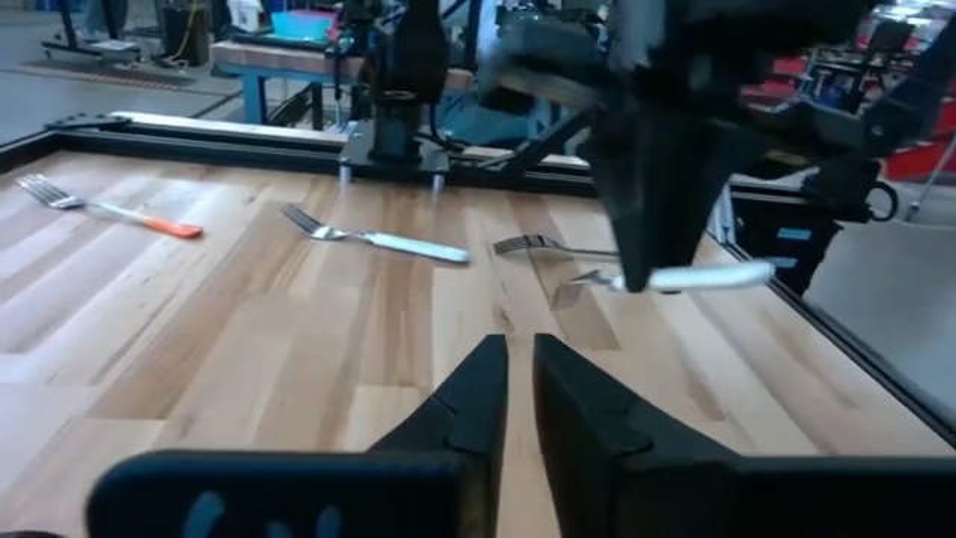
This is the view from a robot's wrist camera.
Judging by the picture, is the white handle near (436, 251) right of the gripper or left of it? left
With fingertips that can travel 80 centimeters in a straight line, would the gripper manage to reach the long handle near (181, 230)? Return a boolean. true
